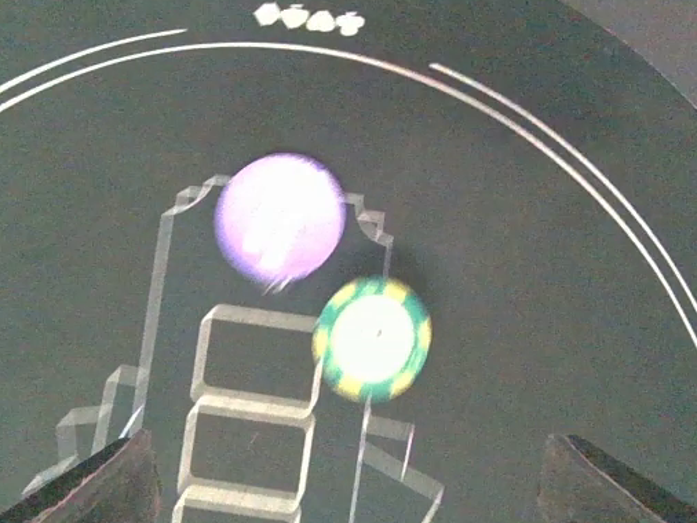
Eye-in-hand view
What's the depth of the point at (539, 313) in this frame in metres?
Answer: 0.207 metres.
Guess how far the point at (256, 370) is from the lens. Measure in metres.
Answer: 0.204 metres.
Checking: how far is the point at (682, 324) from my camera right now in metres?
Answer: 0.207 metres.
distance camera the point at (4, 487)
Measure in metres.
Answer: 0.200 metres.
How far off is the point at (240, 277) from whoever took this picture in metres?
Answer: 0.205 metres.
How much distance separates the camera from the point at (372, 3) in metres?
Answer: 0.212 metres.
